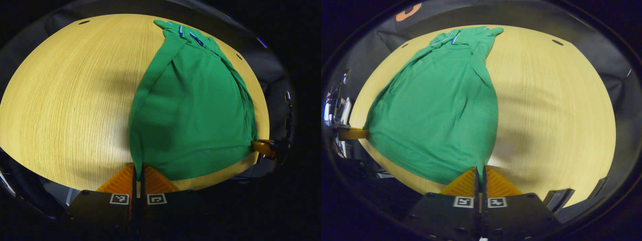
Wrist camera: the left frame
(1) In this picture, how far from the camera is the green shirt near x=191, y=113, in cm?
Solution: It's 16.3 cm away.
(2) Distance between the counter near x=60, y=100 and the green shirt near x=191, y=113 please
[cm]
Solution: Looks like 20.4 cm.
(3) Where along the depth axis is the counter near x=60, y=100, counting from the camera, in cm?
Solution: The depth is 10.5 cm.
